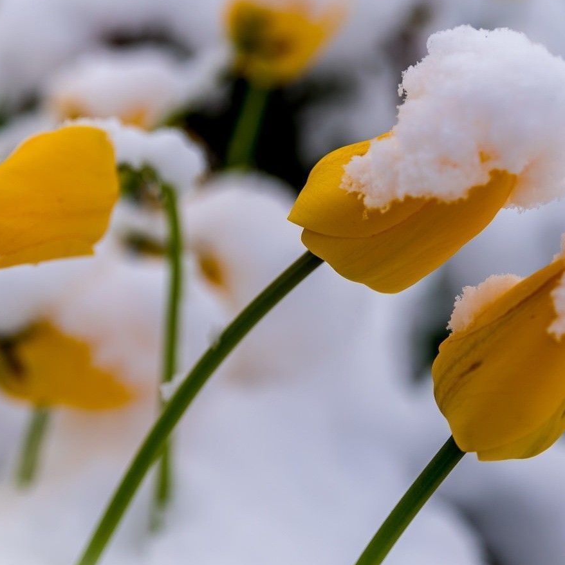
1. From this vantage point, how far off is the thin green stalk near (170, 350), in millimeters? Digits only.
431
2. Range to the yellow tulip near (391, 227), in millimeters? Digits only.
296
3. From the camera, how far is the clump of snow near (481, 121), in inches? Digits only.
11.2
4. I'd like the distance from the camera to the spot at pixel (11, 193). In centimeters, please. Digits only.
33.0
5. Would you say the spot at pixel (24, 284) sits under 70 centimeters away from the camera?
yes
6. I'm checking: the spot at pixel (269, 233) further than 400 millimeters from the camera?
yes
